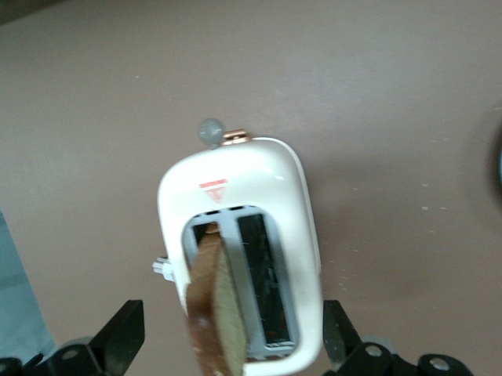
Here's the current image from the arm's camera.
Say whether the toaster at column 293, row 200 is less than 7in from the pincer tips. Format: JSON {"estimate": true}
